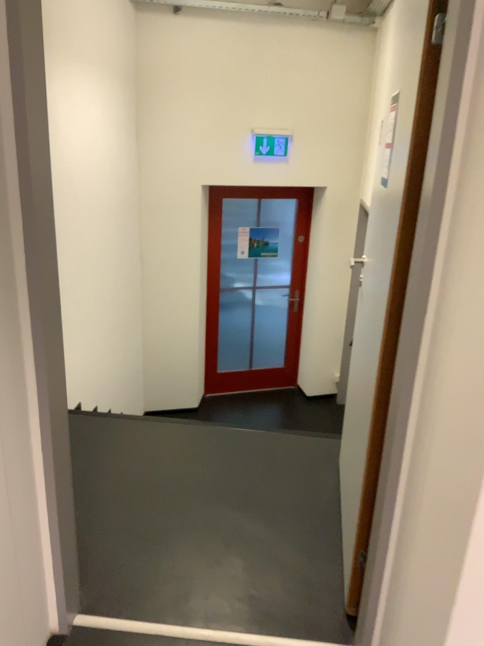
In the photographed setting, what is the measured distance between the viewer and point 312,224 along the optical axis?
4988 millimetres

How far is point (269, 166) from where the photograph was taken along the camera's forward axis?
4.61m

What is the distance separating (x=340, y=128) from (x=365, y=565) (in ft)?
12.8

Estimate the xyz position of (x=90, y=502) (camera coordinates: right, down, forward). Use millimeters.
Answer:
(-635, 786, 2285)

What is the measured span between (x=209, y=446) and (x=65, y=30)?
7.19 feet

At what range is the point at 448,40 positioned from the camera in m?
1.13

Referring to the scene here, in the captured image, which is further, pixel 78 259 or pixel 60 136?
pixel 78 259

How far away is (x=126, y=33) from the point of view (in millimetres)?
3832

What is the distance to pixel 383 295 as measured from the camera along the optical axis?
1.73 m

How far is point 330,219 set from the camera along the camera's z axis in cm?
496

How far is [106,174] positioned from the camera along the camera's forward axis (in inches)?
143

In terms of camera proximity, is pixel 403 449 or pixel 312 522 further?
pixel 312 522

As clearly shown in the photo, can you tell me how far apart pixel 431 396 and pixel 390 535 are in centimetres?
44

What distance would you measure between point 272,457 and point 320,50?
337 centimetres

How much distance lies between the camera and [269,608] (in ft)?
5.91

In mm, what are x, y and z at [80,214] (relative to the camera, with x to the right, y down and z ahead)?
(-983, -621, 3314)

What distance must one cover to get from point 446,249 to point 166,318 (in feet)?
12.4

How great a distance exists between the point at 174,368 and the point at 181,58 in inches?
102

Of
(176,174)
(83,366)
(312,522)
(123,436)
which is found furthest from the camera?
(176,174)

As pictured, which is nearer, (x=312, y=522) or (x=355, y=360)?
(x=355, y=360)

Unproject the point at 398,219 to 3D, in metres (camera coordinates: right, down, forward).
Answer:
(0.42, -0.26, 1.43)

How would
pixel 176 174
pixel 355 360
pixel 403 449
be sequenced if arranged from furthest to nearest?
pixel 176 174 → pixel 355 360 → pixel 403 449

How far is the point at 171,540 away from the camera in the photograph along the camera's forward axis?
82.2 inches
